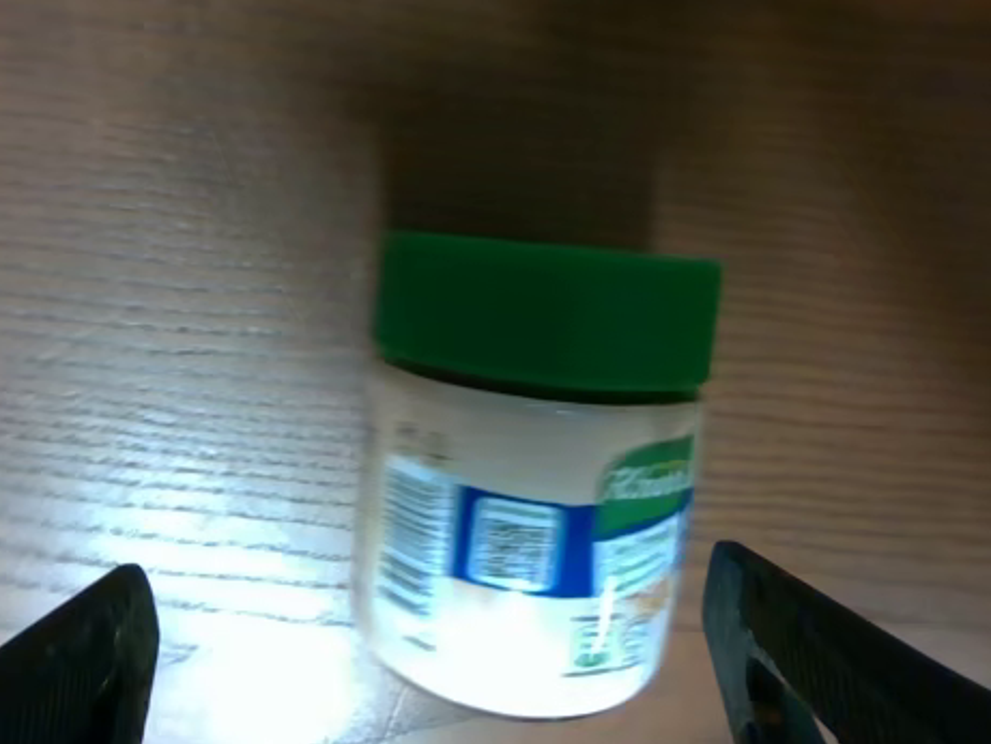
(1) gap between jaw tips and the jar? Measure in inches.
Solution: 2.0 inches
